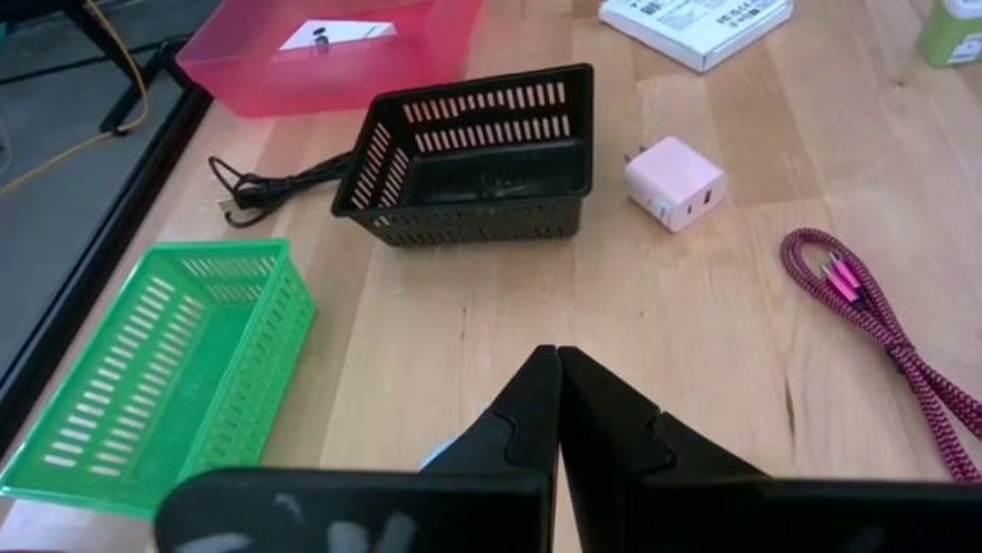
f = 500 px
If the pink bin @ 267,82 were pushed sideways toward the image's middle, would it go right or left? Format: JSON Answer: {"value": "right"}
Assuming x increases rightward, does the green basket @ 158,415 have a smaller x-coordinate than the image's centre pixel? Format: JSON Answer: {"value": "yes"}
